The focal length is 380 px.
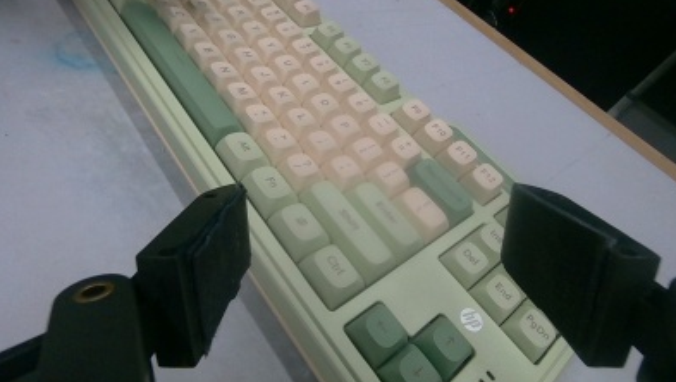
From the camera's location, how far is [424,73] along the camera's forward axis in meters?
0.334

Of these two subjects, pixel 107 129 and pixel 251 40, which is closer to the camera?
pixel 107 129

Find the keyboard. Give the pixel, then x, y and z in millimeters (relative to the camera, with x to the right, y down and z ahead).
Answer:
(310,136), at (-14, -27, 189)

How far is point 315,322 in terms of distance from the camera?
0.139m

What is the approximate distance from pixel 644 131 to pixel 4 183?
176.4 centimetres

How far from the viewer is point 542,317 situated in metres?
0.156

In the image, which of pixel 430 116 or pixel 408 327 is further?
pixel 430 116

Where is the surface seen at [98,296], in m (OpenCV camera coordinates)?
(-0.041, 0.018, 0.064)

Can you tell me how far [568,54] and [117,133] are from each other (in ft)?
5.905

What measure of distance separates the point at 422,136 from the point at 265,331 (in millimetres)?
131

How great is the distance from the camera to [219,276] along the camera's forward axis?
80 mm

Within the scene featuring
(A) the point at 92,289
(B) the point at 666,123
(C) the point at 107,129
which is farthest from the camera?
(B) the point at 666,123

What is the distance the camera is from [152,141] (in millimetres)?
196

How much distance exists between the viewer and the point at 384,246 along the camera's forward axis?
0.520ft

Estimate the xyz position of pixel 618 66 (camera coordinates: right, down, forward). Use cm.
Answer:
(105.5, -47.0, 137.7)

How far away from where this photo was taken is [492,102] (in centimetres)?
33.5

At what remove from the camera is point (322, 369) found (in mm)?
137

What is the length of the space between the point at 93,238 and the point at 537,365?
189mm
